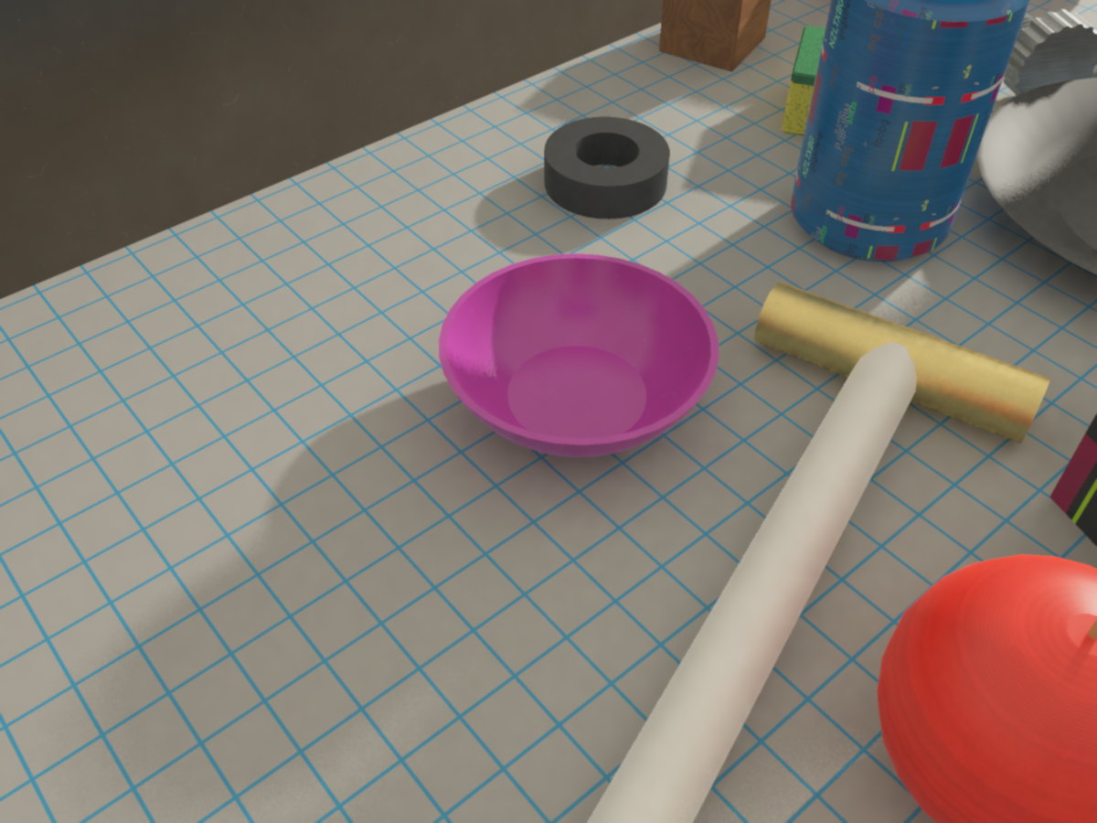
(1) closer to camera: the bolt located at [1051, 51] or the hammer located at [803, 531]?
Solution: The hammer.
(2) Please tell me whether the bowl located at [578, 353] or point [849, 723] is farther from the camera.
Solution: The bowl located at [578, 353].
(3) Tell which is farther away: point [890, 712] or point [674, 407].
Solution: Point [674, 407].
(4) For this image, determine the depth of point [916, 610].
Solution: 11.3 in.
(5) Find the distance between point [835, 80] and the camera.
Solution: 17.0 in.
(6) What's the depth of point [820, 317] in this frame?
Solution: 16.3 in.
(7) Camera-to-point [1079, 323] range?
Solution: 17.7 in.
